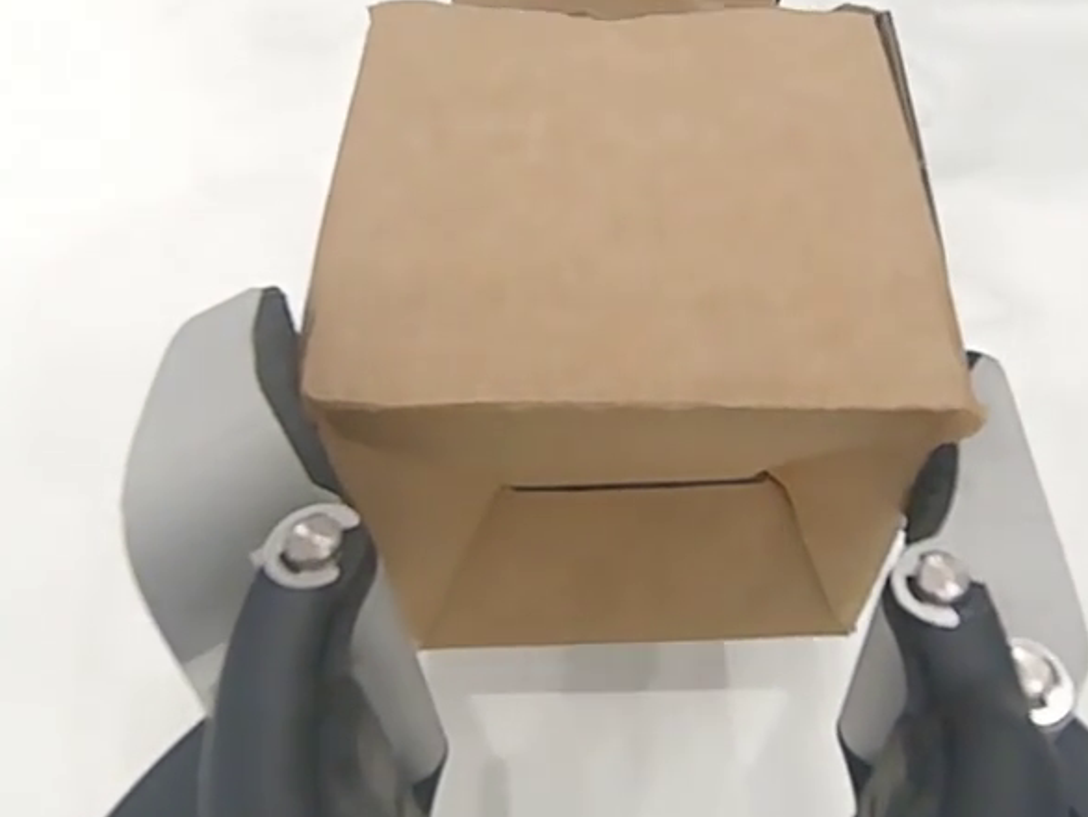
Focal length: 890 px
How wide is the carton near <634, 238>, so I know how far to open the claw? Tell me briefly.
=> Probably around 0.076 m.
